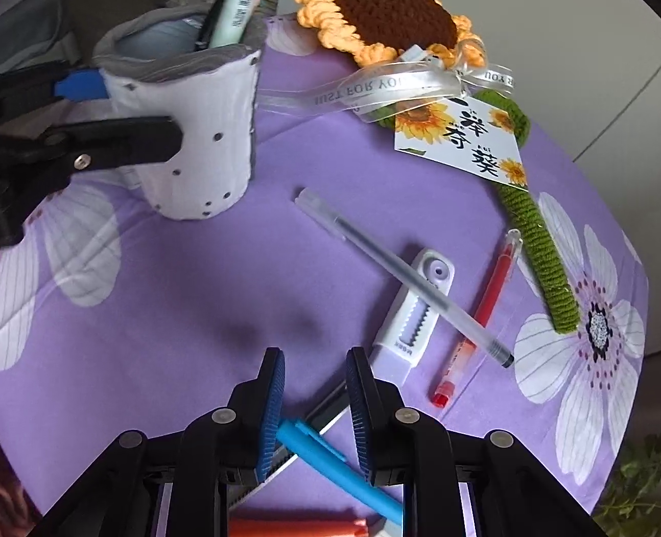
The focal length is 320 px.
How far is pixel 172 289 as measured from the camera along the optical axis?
0.468 ft

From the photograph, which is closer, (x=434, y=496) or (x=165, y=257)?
(x=434, y=496)

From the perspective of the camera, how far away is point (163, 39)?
0.332 ft

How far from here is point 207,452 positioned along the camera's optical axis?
0.195 ft

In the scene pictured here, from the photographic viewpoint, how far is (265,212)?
17.2 cm

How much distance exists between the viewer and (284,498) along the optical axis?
4.53 inches

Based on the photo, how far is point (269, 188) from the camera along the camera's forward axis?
17.9 cm

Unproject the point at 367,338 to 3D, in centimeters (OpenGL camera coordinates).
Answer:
(1.9, -3.5, -15.6)

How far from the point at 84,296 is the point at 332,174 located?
6.43 inches

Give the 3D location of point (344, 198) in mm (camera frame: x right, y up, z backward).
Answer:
(9, 42, -188)

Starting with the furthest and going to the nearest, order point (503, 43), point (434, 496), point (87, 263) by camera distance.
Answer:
point (503, 43) > point (87, 263) > point (434, 496)

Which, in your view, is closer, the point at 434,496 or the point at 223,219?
the point at 434,496

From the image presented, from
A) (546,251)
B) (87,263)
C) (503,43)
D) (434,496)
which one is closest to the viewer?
(434,496)

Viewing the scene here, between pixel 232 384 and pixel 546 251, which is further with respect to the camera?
pixel 546 251

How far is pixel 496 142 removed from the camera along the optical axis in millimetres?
207

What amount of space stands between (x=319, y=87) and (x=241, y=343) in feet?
0.622

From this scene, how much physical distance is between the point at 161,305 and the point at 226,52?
117 millimetres

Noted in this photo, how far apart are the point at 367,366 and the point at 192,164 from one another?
10.9 centimetres

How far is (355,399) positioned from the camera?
96mm

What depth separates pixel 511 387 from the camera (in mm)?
164

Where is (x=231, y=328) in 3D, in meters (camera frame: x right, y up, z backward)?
(-0.047, -0.029, -0.143)

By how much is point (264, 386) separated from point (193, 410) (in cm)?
5.9

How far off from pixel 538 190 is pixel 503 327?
0.159 metres
